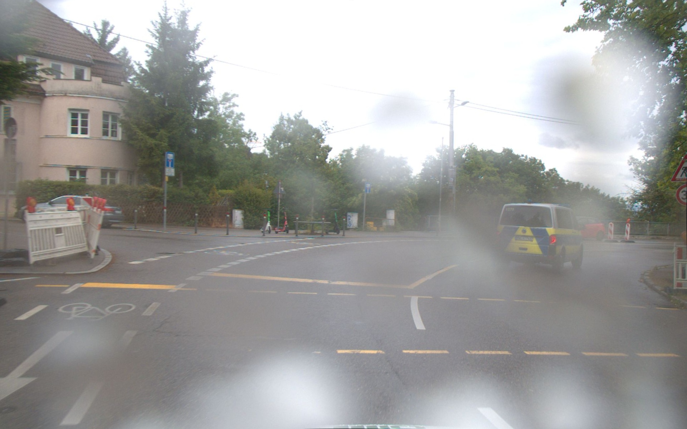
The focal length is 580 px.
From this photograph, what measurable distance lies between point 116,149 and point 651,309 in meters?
30.1

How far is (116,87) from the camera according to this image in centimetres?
3339

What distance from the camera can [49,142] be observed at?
3253 cm

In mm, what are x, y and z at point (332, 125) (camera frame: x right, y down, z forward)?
(-855, -4203, 29836)

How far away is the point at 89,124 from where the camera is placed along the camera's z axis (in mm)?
32706

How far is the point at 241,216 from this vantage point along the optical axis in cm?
3396

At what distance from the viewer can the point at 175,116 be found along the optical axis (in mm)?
32871

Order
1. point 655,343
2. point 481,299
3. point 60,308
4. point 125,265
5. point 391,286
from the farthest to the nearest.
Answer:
point 125,265, point 391,286, point 481,299, point 60,308, point 655,343

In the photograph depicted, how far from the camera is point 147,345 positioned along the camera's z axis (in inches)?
246

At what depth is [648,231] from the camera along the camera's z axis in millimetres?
48871

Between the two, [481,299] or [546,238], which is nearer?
[481,299]

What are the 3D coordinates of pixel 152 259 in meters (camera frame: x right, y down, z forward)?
(-4.89, 1.14, 14.40)

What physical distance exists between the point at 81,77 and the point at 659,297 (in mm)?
36890

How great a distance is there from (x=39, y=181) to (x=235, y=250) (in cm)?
1969

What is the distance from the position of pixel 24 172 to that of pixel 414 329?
31381mm

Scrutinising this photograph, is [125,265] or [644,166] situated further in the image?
[644,166]

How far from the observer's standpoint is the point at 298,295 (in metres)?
10.1

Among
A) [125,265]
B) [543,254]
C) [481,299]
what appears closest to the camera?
[481,299]

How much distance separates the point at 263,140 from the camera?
58086 millimetres

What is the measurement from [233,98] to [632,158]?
41687 millimetres

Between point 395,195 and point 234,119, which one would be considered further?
point 234,119

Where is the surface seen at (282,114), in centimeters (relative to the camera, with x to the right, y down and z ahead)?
(-658, -907, 5667)

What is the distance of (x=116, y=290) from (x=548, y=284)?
9841mm
